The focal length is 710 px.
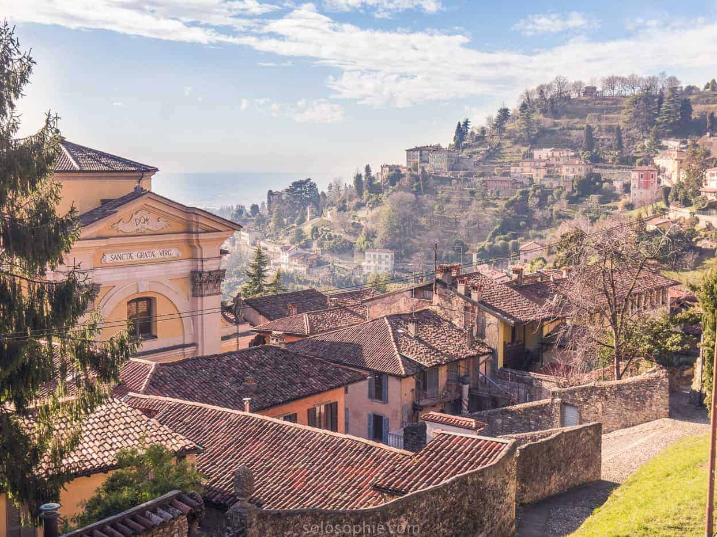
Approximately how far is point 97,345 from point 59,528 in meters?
3.16

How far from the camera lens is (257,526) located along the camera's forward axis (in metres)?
10.1

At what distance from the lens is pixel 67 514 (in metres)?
11.8

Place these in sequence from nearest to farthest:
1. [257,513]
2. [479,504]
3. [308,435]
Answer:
1. [257,513]
2. [479,504]
3. [308,435]

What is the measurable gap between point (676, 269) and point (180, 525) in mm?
44570

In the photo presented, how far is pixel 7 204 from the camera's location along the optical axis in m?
11.2

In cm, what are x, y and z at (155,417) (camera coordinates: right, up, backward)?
(-475, -350, -1672)

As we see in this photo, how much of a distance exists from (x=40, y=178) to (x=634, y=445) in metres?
16.6

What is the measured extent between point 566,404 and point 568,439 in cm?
625

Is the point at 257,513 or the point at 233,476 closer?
the point at 257,513

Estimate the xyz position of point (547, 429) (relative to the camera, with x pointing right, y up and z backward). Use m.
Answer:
(5.71, -4.89, -21.52)

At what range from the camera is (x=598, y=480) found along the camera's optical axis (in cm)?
1751

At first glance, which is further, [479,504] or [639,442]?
[639,442]

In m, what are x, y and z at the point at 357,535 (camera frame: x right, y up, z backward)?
(-0.01, -4.05, -10.79)

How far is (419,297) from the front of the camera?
3243cm

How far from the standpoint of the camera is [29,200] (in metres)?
12.0

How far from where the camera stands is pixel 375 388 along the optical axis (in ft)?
85.3

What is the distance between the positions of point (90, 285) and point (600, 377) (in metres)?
20.1

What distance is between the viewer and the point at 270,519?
10.3m

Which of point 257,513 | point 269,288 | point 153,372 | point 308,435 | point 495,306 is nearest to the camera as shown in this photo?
point 257,513

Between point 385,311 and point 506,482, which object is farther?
point 385,311

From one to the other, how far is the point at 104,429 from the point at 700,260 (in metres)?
63.8

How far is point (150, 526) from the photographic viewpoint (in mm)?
9355
